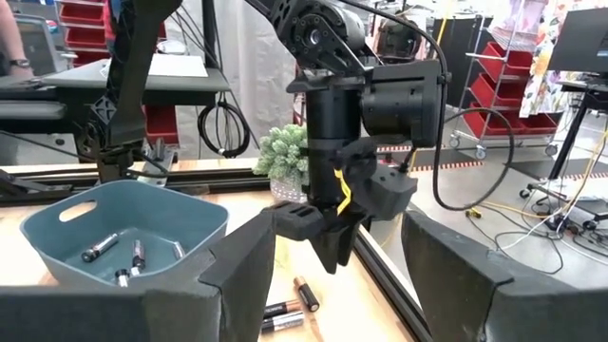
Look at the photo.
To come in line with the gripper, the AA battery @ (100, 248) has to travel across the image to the right.
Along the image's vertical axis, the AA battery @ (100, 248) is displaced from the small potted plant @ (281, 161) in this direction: down.
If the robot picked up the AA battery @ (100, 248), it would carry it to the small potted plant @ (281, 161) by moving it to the right in the frame.
